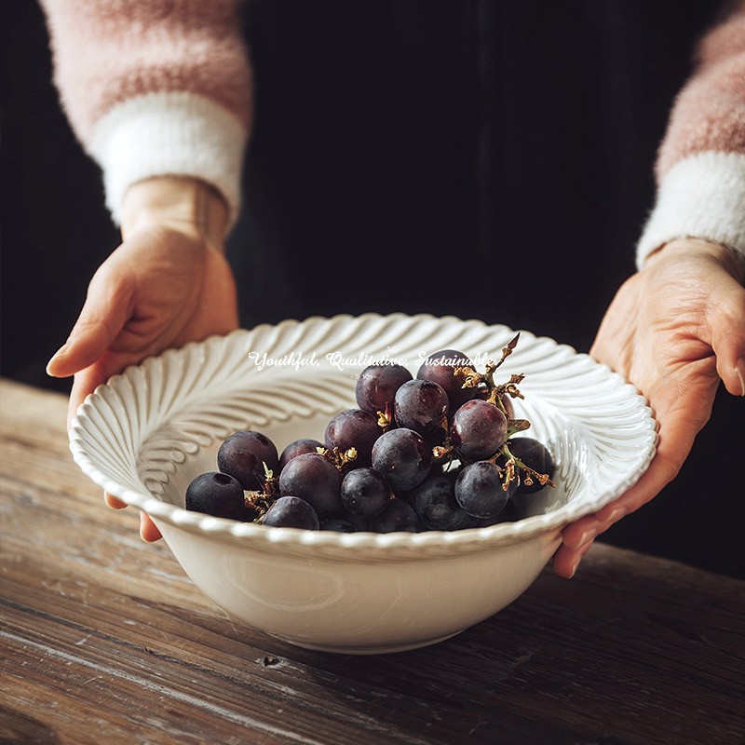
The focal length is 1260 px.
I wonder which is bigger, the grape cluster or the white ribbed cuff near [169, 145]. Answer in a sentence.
By real-world size, the winner out of the grape cluster and the white ribbed cuff near [169, 145] is the grape cluster.
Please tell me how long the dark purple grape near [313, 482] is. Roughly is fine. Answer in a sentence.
Taking its longest dimension, the dark purple grape near [313, 482] measures about 31 mm.
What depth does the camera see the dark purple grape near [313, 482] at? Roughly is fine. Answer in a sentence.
The distance from the camera to the dark purple grape near [313, 482] is 559 mm.
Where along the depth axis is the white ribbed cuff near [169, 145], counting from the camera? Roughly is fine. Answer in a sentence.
The camera depth at the white ribbed cuff near [169, 145] is 836 mm.
